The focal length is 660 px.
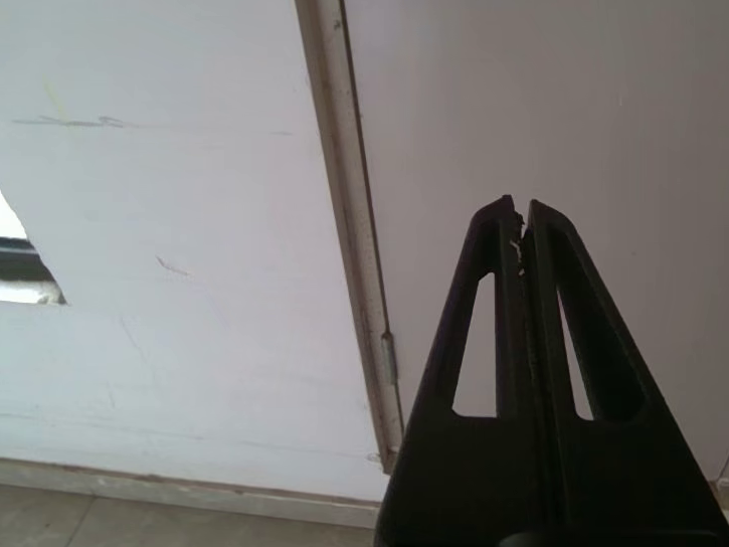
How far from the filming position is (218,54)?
0.629 meters

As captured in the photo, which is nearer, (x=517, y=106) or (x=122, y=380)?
(x=517, y=106)

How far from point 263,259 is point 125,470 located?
674mm

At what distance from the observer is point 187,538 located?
1.245 m

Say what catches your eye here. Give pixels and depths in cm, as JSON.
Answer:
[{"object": "floor tiles", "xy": [63, 530], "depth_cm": 129.4}]

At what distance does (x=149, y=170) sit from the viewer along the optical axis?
0.748 metres

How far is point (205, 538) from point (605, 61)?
106.9 centimetres

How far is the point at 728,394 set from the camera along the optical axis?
82.8cm

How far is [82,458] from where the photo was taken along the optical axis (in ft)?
4.168

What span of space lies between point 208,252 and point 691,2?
587 mm

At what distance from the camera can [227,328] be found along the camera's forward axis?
35.89 inches

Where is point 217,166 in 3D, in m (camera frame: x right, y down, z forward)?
(-0.153, -0.115, 0.721)

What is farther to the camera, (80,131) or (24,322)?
(24,322)

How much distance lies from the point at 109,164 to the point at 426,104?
1.170 feet

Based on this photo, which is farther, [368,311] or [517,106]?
[368,311]

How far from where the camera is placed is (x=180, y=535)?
125.0 cm

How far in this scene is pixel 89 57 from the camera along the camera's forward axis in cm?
66.5

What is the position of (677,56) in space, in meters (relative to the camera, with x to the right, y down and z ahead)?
(0.281, -0.196, 0.549)
